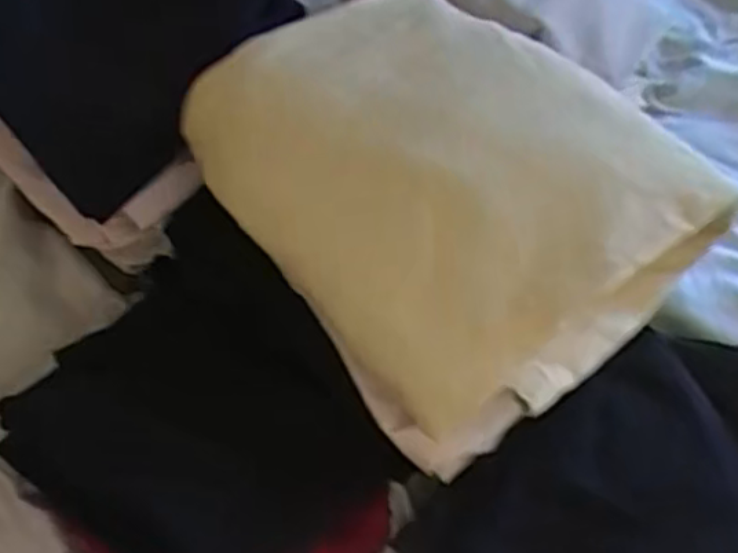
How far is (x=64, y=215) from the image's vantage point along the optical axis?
59.4cm

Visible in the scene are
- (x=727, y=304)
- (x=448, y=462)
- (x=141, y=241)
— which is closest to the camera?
(x=448, y=462)

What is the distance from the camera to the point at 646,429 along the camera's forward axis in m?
0.547

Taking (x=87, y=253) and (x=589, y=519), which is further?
(x=87, y=253)

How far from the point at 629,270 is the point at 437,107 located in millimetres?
162

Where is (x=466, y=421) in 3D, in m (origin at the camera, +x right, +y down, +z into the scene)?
(0.060, 0.090, 0.525)

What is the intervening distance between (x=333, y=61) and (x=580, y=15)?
0.254 metres

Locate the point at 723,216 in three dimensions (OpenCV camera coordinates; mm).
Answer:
(223, -37, 555)

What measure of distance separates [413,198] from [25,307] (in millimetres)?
323

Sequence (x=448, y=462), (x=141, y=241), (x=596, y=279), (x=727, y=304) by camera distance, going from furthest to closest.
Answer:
(x=727, y=304) → (x=141, y=241) → (x=448, y=462) → (x=596, y=279)

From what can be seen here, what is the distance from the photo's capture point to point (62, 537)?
1.729 feet

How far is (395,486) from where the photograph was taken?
556mm

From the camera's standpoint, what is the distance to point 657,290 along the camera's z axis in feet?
1.885

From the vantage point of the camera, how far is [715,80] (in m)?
0.866

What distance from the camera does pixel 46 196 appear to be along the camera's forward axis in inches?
23.84

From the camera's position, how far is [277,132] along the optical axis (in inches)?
22.47

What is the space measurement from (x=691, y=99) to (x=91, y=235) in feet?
1.918

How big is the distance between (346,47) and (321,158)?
80 mm

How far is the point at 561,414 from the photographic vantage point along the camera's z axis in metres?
0.536

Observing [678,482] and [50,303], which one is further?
[50,303]

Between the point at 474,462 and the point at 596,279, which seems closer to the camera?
the point at 596,279

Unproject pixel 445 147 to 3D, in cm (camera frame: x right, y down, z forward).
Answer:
(4.6, -7.8, 53.3)

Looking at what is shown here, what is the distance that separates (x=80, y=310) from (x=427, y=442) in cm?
28.5
